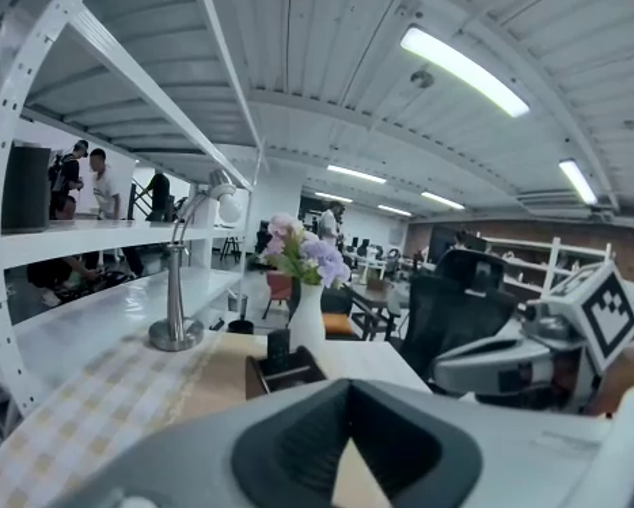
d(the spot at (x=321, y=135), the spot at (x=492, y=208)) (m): 4.21
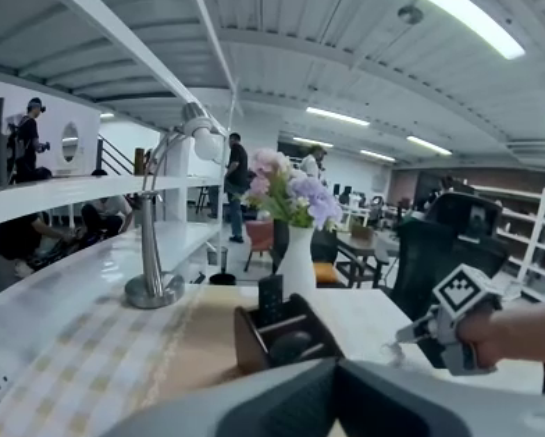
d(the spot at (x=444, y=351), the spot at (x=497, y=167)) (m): 5.43
